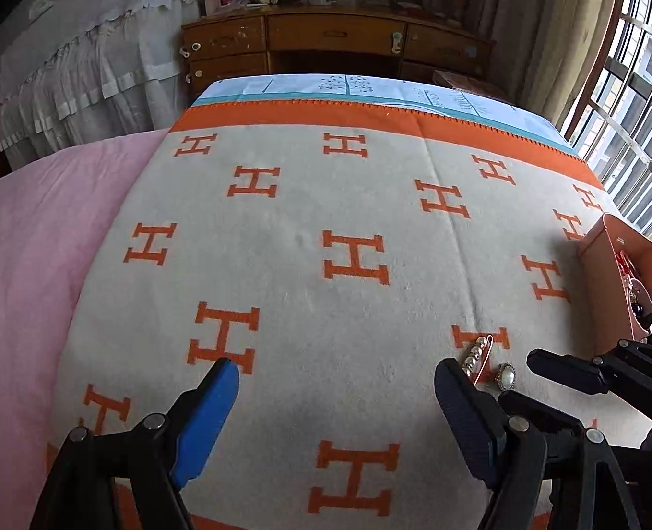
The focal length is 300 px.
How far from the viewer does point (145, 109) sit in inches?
37.83

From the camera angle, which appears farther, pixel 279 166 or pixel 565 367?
pixel 279 166

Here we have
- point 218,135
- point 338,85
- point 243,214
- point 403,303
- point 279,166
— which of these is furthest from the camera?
point 338,85

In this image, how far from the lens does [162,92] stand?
36.96 inches

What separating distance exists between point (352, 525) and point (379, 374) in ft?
0.31

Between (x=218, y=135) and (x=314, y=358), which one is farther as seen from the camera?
(x=218, y=135)

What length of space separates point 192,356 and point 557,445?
0.637 feet

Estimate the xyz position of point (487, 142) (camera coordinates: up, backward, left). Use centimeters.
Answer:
(16.7, -32.7, -21.2)

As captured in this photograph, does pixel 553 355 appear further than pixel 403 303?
No

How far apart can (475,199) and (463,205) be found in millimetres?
19

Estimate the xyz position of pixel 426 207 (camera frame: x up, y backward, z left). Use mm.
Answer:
(51, -247, -88)

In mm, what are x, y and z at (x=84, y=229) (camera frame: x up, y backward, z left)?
(75, -406, 445)

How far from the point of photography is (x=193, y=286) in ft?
0.65

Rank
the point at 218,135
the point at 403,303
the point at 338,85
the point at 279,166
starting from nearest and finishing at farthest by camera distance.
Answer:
1. the point at 403,303
2. the point at 279,166
3. the point at 218,135
4. the point at 338,85

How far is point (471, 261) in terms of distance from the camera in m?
0.21

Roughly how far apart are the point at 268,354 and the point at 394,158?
8.94 inches

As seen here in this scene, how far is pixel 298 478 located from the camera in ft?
0.43

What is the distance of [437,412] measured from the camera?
0.499 ft

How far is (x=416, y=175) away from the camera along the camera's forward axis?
272 mm

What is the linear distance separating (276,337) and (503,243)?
205 mm

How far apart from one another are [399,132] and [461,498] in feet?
1.17

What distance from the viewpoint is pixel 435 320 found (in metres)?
0.19

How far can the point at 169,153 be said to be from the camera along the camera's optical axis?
0.30 metres
